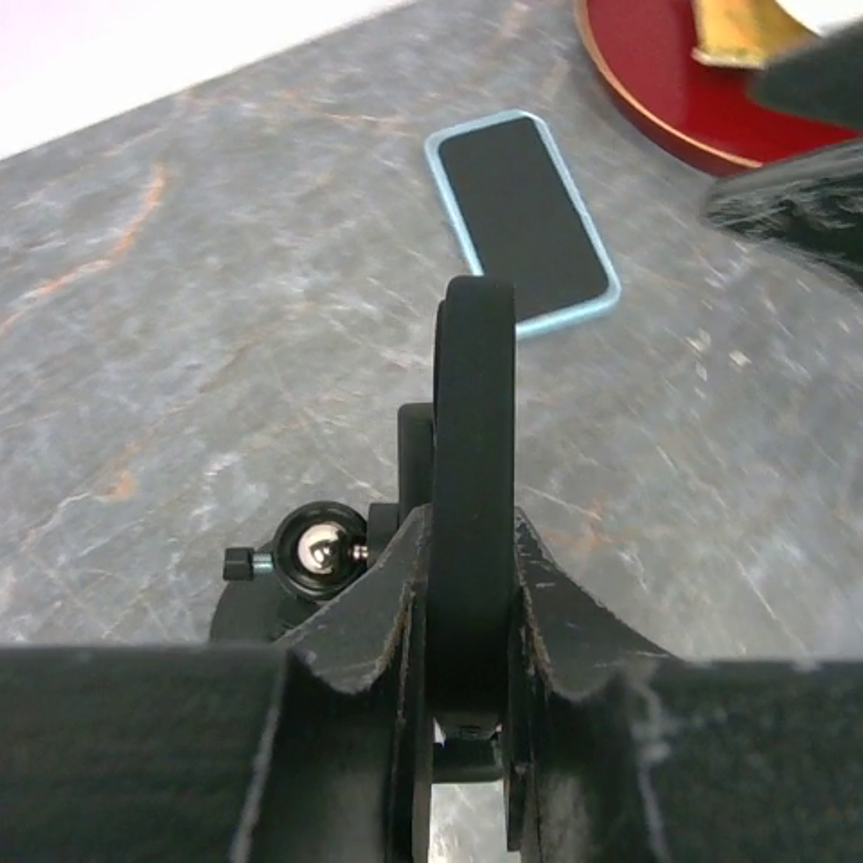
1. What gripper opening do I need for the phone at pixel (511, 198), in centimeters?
approx. 7.8 cm
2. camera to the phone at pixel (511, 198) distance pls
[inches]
approx. 16.8 in
